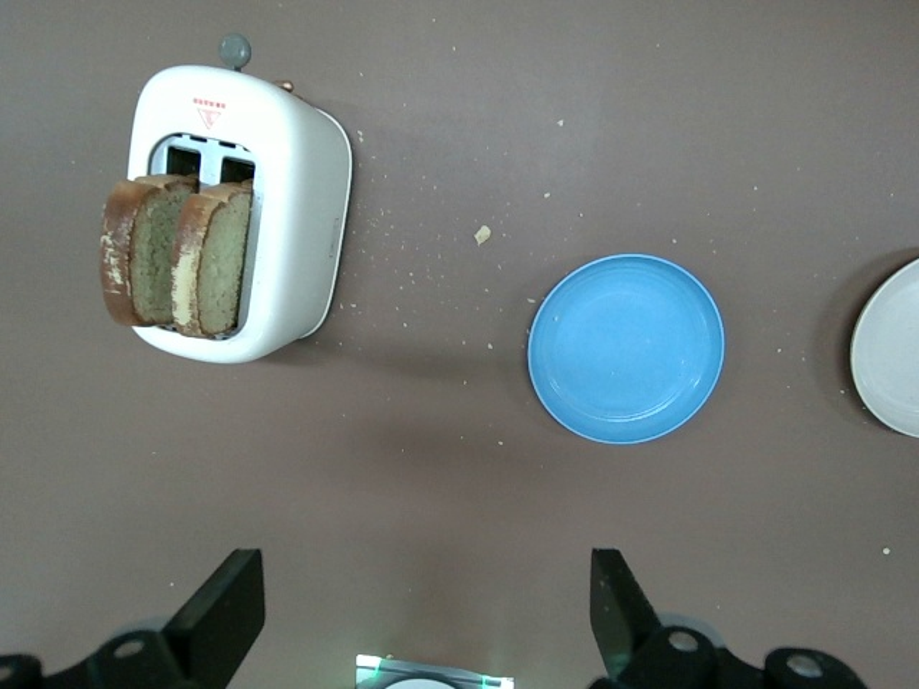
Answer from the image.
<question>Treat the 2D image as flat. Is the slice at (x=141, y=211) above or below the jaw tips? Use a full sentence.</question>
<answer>The slice at (x=141, y=211) appears above the jaw tips in the 2D image.</answer>
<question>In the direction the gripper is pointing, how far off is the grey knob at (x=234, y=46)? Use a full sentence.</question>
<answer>Depth-wise, along the approach, the grey knob at (x=234, y=46) lies in front of the fingers by 26.8 centimeters.</answer>
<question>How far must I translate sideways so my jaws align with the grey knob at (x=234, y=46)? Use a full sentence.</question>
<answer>Centering the tool tip on the grey knob at (x=234, y=46) calls for a sideways translation of 16.0 centimeters left.</answer>
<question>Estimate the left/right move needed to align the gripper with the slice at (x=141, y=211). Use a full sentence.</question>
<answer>The lateral move that lines the hand up with the slice at (x=141, y=211) is 20.0 centimeters left.</answer>
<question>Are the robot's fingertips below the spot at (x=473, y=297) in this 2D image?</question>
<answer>Yes.</answer>
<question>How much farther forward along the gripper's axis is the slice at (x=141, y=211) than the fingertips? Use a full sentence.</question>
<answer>The approach depth from the fingertips to the slice at (x=141, y=211) is about 20.7 centimeters.</answer>
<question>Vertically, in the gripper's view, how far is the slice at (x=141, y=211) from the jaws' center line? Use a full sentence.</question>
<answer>Measured in the wrist cam image, the slice at (x=141, y=211)'s vertical distance from the end effector's aim line is 13.5 centimeters up.</answer>
